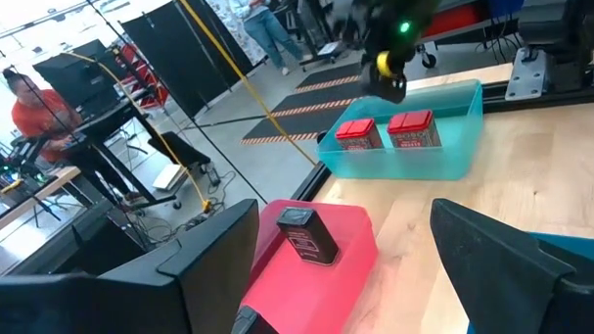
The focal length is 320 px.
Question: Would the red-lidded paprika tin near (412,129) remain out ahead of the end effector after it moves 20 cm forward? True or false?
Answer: true

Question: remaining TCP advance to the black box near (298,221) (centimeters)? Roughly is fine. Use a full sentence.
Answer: The forward distance from the fingertips along the approach axis to the black box near (298,221) is 26 cm.

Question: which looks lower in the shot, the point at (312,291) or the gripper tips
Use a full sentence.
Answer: In the shot, the point at (312,291) appears lower than the gripper tips.

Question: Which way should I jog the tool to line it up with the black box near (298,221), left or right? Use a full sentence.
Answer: From the hand's current position, the black box near (298,221) is to the left.

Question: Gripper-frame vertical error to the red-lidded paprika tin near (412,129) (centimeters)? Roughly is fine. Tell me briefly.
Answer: Shift 6 cm down.

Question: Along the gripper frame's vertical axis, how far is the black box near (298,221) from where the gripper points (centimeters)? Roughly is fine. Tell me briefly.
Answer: Move 16 cm down.

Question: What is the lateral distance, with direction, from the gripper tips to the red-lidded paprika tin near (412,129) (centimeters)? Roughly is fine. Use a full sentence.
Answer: Seen from the wrist camera, the red-lidded paprika tin near (412,129) is offset from the fingertips by 14 cm to the right.

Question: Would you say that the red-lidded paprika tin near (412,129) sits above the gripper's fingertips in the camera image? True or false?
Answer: True.

